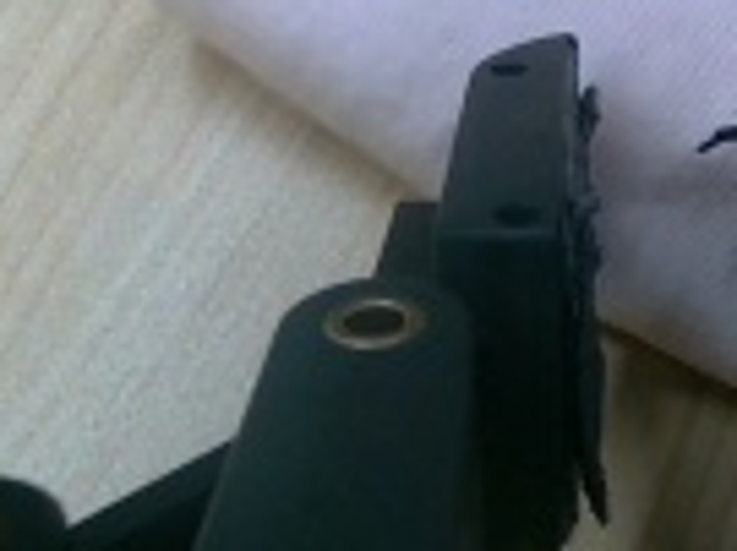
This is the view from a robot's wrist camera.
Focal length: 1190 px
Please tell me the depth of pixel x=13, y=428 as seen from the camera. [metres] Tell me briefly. Pixel x=13, y=428 lies at roughly 0.118 m from the camera.
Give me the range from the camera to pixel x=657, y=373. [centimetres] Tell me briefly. The camera sees pixel x=657, y=373 at a depth of 10.1 cm.
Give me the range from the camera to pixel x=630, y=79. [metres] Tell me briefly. Seen from the camera, pixel x=630, y=79 lies at a depth of 0.100 m.
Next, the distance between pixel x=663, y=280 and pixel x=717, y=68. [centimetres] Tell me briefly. The straight-line distance between pixel x=663, y=280 and pixel x=717, y=68 is 2.0 cm.
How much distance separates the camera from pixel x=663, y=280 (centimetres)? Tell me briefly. Pixel x=663, y=280 sits 9.5 cm from the camera.
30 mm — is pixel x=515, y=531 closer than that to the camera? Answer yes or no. no
